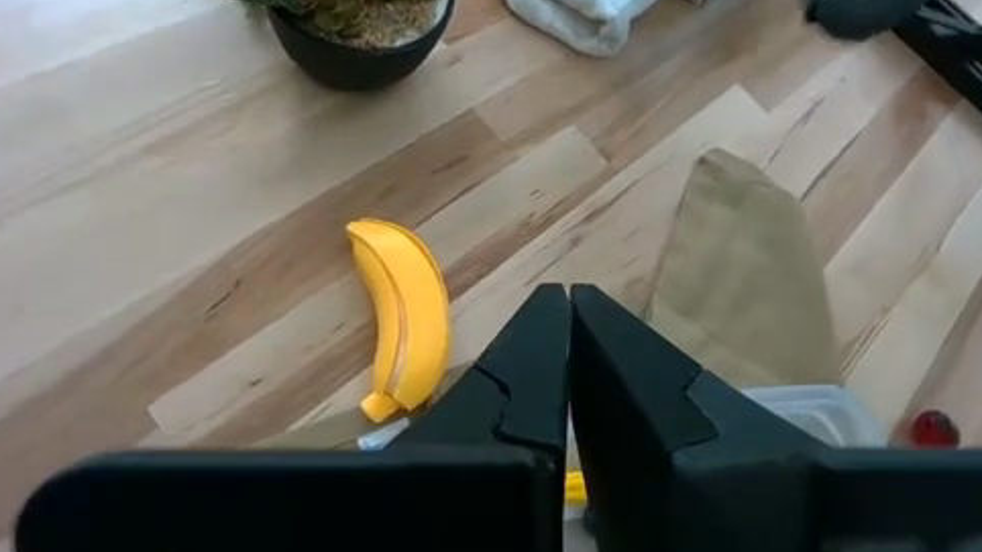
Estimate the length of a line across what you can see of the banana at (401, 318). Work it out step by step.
Real span ≈ 8.8 cm
Opposite edges: (394, 224), (408, 407)
Span in the image = √((408 − 394)² + (407 − 224)²) = 184 px
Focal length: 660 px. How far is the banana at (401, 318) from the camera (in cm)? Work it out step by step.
Depth = focal length × real span / span in the image = 660 × 8.8 / 184 = 31.6 cm
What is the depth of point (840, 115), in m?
0.52
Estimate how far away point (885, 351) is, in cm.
42.1
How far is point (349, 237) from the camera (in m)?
0.33
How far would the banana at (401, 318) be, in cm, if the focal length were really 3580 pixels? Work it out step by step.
Depth = focal length × real span / span in the image = 3580 × 8.8 / 184 = 171.2 cm
